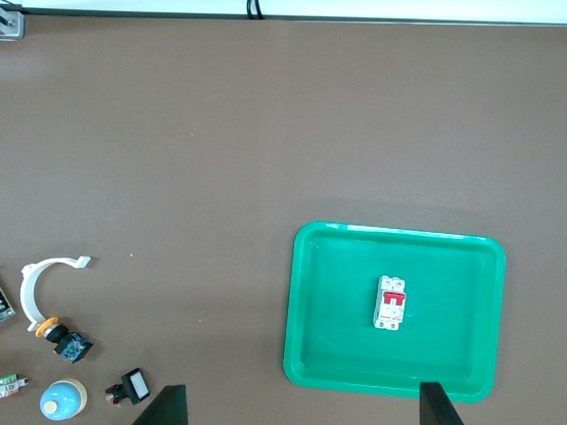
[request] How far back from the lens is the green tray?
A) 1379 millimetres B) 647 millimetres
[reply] B) 647 millimetres
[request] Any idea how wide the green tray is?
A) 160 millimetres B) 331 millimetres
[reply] B) 331 millimetres
